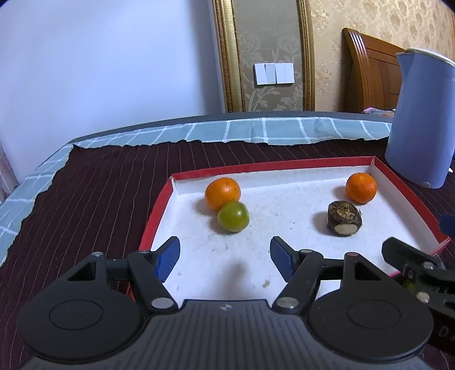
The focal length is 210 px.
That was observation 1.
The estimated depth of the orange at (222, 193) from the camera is 0.24 meters.
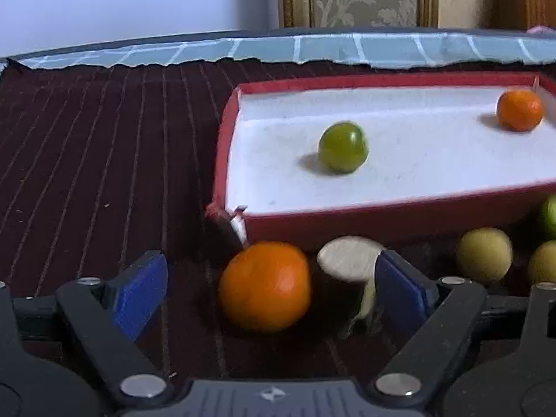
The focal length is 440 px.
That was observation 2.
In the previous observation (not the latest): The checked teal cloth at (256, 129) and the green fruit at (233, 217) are 0.32 meters apart.
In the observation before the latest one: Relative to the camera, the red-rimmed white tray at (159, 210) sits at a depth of 0.24 meters.
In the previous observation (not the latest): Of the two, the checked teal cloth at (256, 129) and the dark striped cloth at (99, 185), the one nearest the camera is the dark striped cloth.
